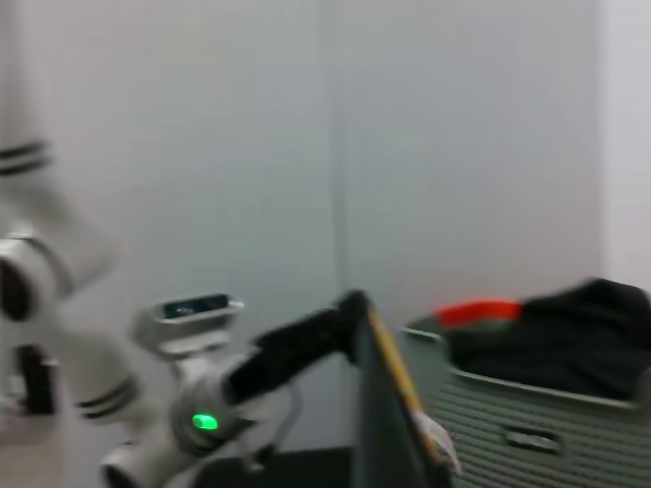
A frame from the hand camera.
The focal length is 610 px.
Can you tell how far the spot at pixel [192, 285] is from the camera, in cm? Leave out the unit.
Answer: 72.7
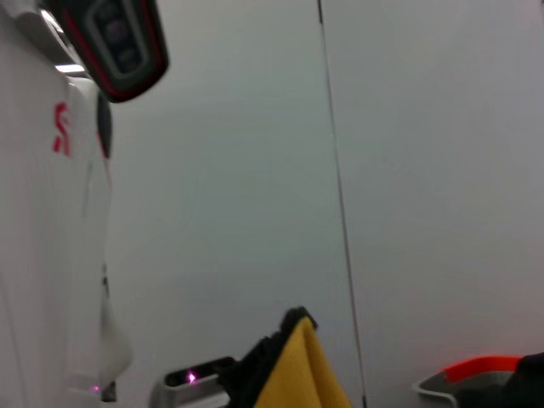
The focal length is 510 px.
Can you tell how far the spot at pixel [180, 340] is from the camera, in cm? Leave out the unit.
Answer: 82.9
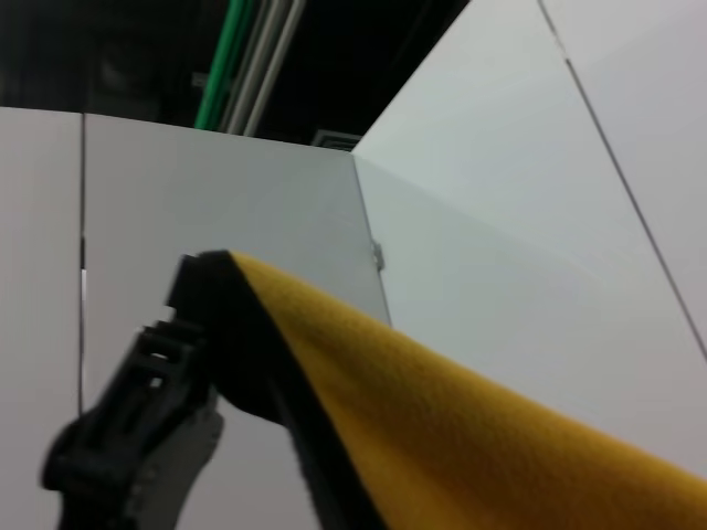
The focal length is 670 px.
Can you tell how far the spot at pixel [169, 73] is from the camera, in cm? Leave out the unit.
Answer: 281.9
